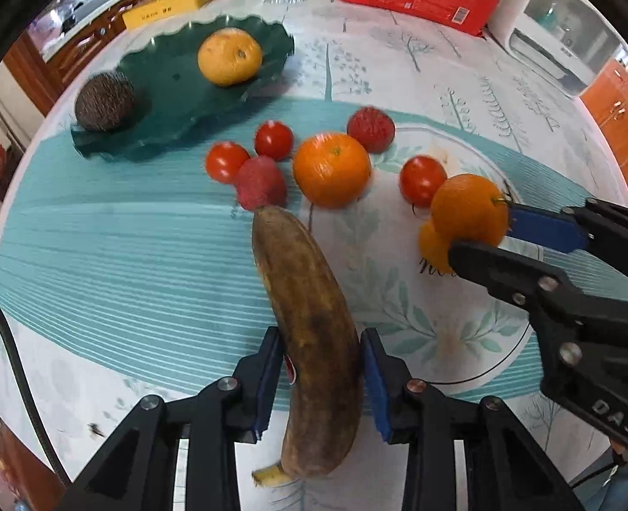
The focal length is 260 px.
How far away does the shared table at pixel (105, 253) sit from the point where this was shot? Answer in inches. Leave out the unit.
5.8
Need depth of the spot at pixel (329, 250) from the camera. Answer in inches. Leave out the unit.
6.1
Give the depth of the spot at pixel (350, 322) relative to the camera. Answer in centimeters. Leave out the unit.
11.2
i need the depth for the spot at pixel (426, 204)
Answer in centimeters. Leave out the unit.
15.3
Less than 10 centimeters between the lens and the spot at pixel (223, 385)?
Yes.
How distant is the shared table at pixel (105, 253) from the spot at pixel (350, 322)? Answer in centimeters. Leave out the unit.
17.5
